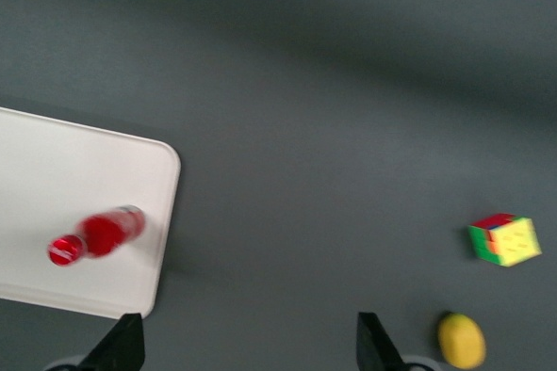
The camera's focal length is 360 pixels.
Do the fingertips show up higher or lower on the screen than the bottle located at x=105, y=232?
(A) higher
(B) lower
(B)
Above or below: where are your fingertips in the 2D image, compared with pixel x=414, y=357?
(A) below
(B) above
(B)
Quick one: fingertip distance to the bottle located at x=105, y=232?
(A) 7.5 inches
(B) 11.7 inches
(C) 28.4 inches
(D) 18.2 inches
(B)
